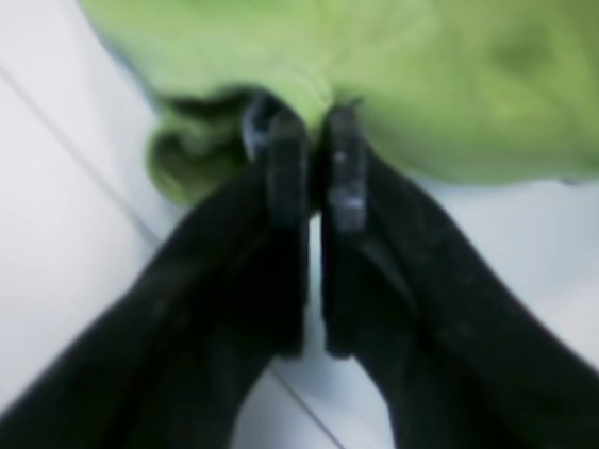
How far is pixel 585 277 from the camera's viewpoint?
253 millimetres

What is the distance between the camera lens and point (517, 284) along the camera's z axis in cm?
24.9

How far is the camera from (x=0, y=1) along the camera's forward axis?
10.15 inches

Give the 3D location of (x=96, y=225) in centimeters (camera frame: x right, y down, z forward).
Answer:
(-8.3, 0.0, 24.2)

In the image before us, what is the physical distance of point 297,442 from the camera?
0.752 ft

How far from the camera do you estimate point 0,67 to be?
0.827 ft

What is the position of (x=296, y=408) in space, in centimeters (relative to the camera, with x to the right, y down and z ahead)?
(-0.1, 7.2, 23.2)

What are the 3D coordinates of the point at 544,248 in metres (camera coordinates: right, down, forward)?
(0.109, 0.010, 0.254)

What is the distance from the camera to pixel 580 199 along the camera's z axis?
261mm

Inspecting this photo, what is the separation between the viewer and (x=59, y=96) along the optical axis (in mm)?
251

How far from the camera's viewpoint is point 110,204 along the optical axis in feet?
0.799

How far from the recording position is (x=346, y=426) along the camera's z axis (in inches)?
9.13
